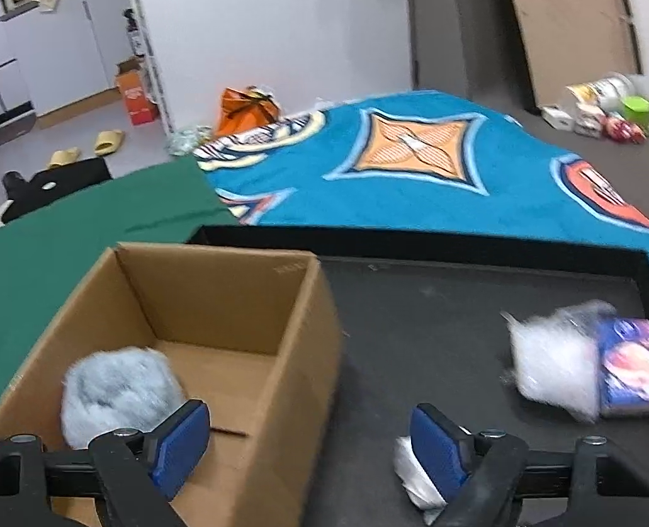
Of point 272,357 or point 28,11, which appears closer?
point 272,357

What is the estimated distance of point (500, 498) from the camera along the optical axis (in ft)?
0.216

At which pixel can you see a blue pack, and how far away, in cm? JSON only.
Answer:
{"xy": [635, 371], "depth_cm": 26.1}

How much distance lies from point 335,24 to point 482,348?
1477 millimetres

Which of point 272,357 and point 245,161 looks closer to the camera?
point 272,357

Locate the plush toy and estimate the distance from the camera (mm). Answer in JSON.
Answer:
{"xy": [119, 392], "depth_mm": 238}

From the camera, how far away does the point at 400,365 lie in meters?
0.325

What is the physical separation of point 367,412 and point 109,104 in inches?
103.77

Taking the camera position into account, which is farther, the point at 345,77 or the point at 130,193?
the point at 345,77

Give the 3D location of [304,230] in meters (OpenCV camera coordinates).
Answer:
(-0.018, -0.029, 0.413)

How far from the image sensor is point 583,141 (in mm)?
626

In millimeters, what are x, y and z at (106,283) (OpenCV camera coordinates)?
(-149, 12, 298)

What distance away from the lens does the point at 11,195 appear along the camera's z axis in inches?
65.86

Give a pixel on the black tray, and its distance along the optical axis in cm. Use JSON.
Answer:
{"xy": [453, 323], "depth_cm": 34.6}

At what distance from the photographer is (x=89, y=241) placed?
520 millimetres

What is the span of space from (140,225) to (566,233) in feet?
1.526

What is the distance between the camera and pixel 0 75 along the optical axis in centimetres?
242.8

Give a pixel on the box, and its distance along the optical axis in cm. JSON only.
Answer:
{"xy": [296, 348], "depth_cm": 22.6}

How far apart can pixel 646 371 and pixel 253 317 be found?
0.275 m

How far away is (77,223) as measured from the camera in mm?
555

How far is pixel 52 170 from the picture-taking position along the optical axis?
4.153 feet
